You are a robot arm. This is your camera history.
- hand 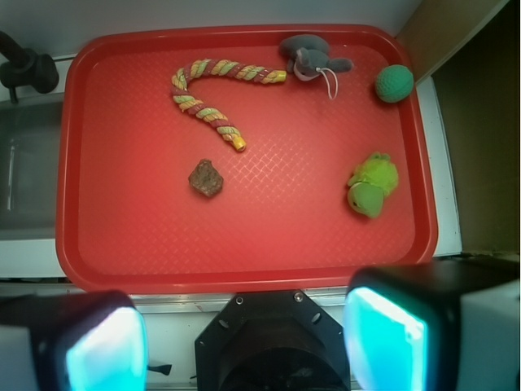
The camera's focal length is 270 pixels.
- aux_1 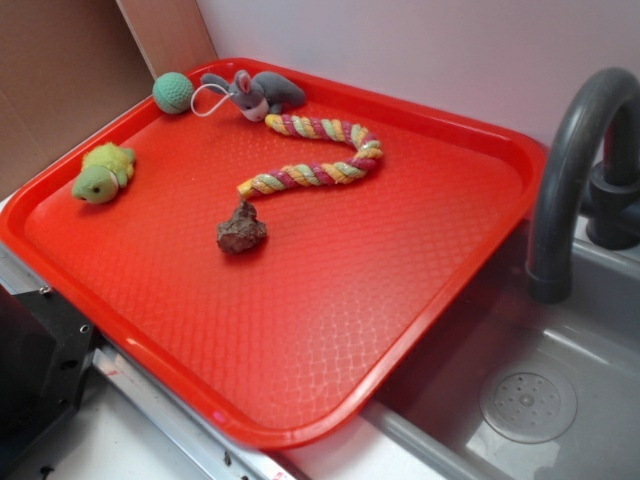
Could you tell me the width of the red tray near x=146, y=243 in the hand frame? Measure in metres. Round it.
0.41
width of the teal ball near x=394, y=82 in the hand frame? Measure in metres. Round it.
0.04
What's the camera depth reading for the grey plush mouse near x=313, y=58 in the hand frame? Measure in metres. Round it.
0.27
